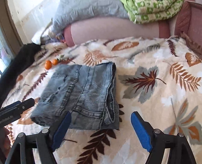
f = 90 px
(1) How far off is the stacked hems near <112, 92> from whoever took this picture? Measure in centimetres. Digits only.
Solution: 20
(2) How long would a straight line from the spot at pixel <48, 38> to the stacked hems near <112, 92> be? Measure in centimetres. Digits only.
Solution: 75
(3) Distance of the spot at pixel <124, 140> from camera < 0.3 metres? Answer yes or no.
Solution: Yes
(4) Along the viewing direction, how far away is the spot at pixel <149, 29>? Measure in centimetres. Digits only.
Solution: 47
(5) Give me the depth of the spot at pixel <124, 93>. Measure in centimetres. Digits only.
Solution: 23
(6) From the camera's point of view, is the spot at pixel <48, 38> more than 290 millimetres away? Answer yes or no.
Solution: Yes
